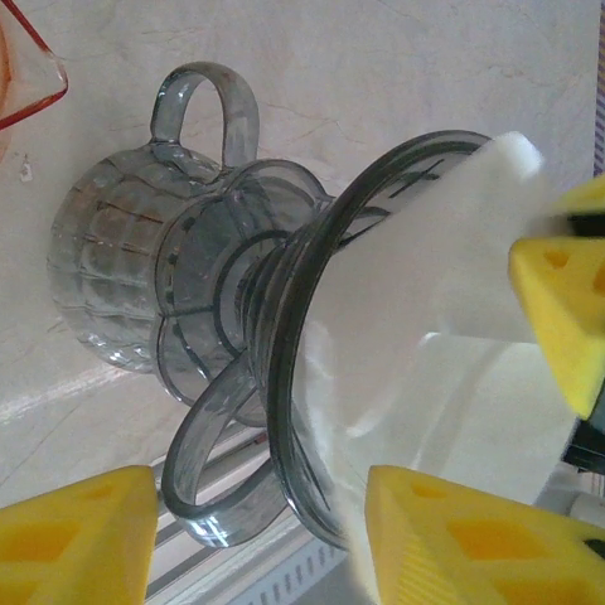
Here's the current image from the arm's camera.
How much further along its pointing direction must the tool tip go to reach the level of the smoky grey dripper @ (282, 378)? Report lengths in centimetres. About 1.1 centimeters, forward only.
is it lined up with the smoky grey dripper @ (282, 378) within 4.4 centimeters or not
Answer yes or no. yes
